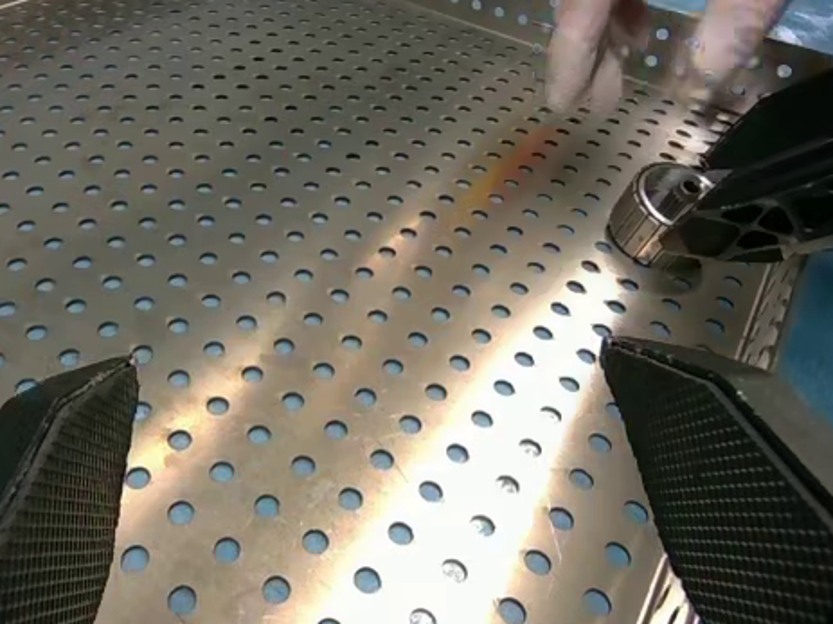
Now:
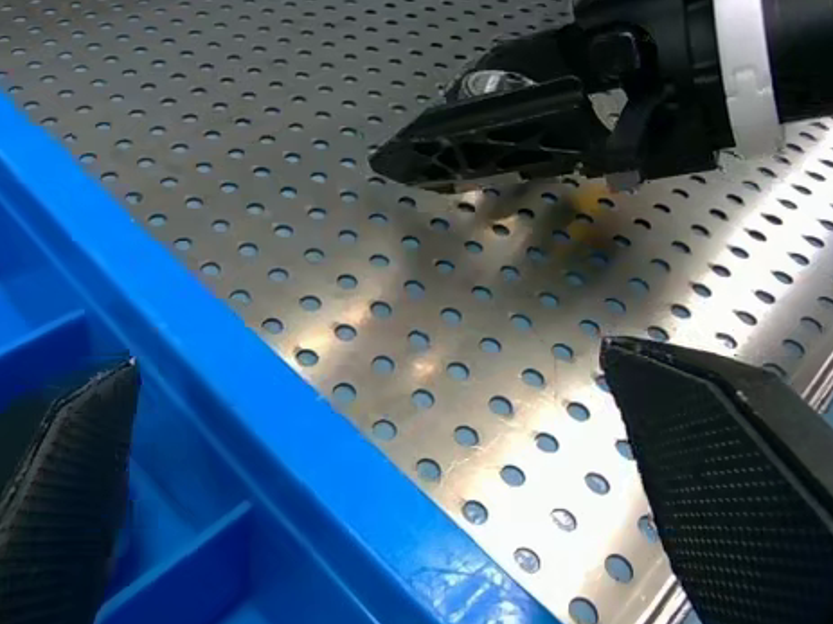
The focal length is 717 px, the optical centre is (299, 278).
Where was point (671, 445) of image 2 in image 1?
on the gripper
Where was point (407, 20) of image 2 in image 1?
[240, 90]
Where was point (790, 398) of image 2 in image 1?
on the gripper
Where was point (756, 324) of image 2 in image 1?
hidden
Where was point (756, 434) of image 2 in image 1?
on the gripper
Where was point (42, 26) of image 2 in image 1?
out of view
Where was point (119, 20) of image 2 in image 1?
out of view
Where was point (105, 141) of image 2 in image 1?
out of view
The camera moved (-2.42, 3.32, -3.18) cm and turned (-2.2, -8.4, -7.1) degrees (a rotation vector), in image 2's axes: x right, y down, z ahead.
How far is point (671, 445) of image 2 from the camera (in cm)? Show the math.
Same point in image 1: it moves with the camera, so can't triangulate
Depth by eye ~ 8.7 cm
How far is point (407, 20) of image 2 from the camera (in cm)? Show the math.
Same point in image 1: (240, 90)
Lens distortion: small
Corrected for the turn = (240, 90) rotated by (2.2, 8.4, 7.1) degrees = (371, 61)
Parallax in y = 61 - 20 = 41 px
Pixels from centre = 61 - 278 = -217 px
Depth = (focal length * move down - pixels from centre * move ahead) / parallax = (717 * 3.32 - (-217) * (-3.18)) / 41 = (2380.44 - 690.06) / 41 = 1690.38 / 41 = 41.2 cm
